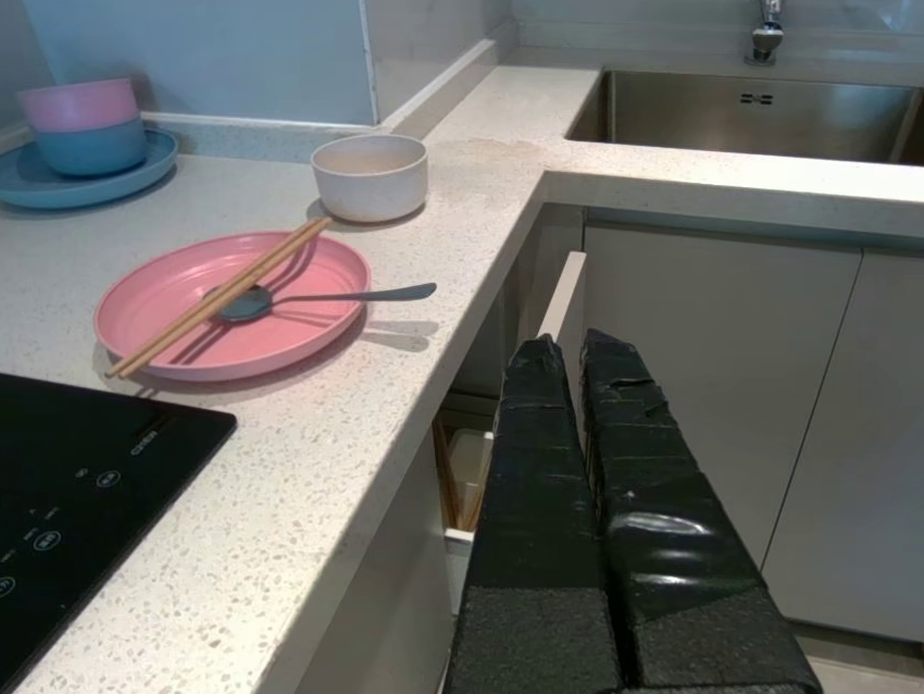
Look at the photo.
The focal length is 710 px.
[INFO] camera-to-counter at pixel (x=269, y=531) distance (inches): 14.9
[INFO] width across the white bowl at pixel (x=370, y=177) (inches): 4.1
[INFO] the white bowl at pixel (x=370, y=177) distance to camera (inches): 25.1
